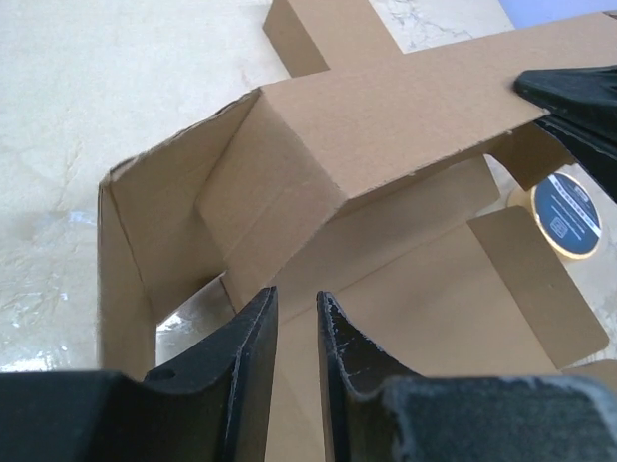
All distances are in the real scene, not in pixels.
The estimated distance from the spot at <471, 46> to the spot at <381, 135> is 10 centimeters.
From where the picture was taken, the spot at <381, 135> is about 14 centimeters away.
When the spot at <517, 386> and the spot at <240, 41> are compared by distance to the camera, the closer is the spot at <517, 386>.
